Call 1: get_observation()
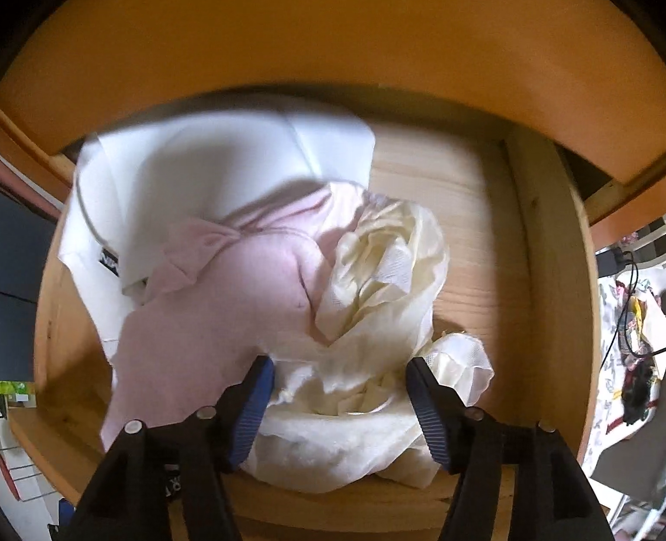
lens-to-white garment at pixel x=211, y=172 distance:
0.135 m
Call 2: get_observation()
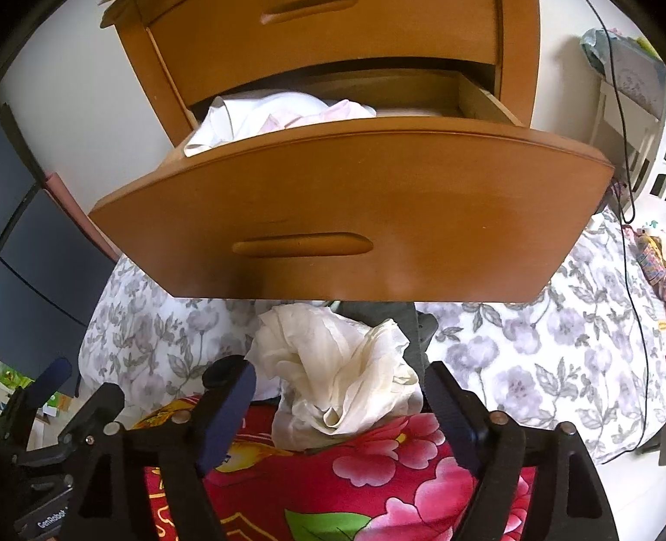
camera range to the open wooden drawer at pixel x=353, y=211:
0.142 m
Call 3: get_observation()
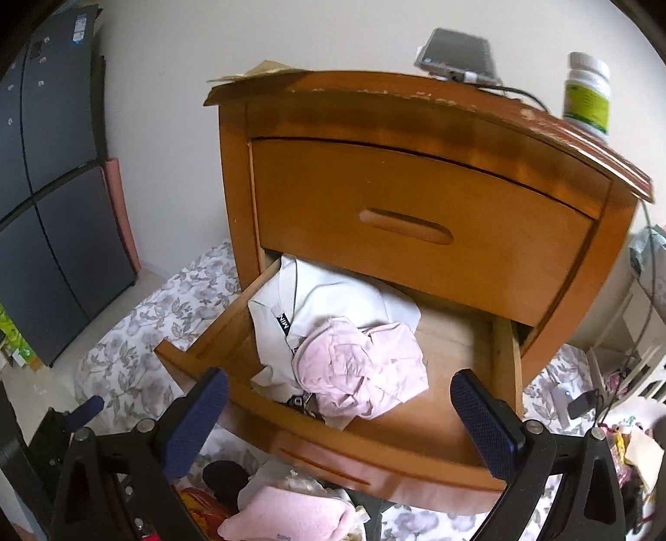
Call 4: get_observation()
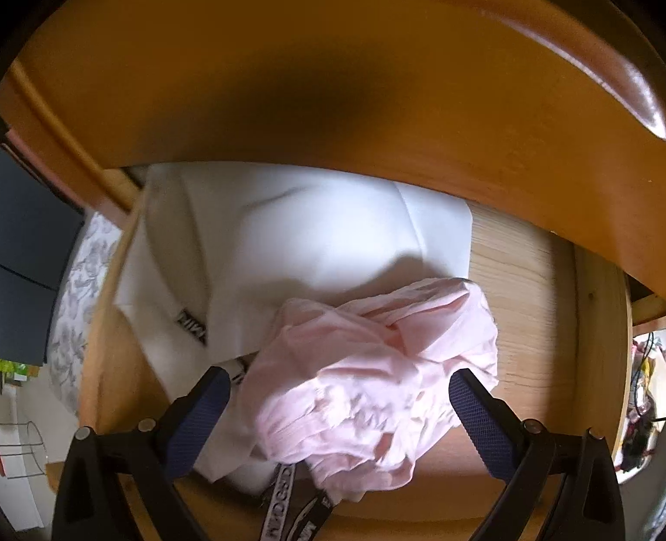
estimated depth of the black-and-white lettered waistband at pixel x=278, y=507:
0.099 m
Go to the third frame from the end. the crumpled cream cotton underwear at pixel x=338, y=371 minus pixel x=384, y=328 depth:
-0.029 m
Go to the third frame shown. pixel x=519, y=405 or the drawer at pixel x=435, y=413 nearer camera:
pixel x=519, y=405
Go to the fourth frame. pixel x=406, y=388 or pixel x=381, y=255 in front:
pixel x=406, y=388
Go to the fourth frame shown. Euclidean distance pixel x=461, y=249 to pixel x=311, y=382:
0.141 m
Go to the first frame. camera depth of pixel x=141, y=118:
0.120 m
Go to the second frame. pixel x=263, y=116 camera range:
0.270 m
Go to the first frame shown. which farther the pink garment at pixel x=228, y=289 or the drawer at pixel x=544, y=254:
the drawer
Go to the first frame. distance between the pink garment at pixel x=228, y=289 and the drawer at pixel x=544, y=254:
0.200 m
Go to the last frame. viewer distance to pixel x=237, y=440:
0.115 m
